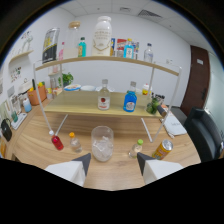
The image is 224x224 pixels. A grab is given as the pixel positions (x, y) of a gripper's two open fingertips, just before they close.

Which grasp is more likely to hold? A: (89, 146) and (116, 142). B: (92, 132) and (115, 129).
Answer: A

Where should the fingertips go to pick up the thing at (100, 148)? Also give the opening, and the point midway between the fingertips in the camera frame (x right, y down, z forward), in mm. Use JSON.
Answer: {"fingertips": [[88, 139], [116, 139]], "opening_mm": 83, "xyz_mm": [-29, 81, 249]}

